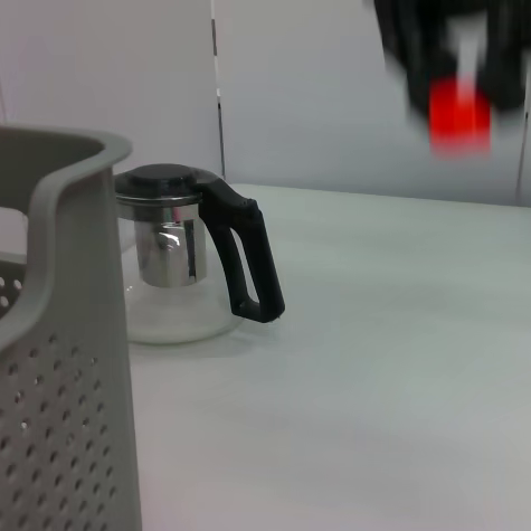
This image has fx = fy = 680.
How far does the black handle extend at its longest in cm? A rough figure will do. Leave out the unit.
11

